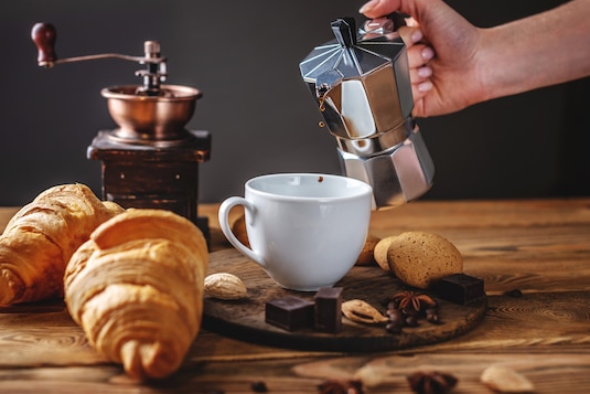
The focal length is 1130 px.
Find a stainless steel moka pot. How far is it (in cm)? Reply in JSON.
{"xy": [371, 107], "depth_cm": 90.3}
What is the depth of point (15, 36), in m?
1.343
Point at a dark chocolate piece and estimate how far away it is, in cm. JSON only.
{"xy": [290, 312], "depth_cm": 78.2}
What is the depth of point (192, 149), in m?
1.048
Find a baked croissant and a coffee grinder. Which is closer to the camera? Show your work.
Baked croissant: pixel (139, 290), depth ≈ 72.4 cm
Coffee grinder: pixel (143, 134), depth ≈ 105.9 cm
Comparison: 72.4 < 105.9
Closer: baked croissant
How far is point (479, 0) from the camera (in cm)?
142.5
